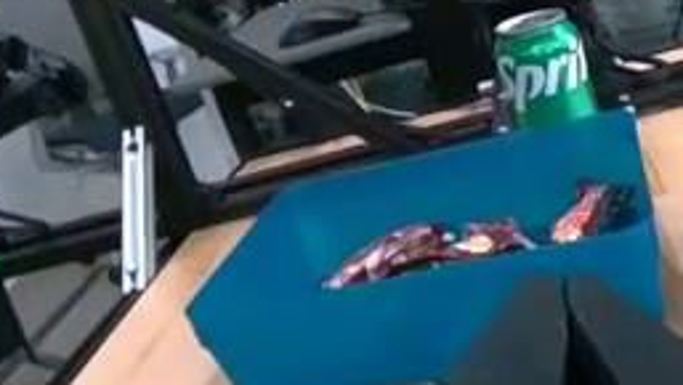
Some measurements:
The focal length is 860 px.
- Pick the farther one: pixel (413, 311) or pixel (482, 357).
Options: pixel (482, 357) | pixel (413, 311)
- pixel (413, 311)
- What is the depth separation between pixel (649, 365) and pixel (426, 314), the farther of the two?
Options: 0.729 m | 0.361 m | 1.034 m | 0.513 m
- 0.361 m
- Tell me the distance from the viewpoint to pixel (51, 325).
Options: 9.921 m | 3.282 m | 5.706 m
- 3.282 m
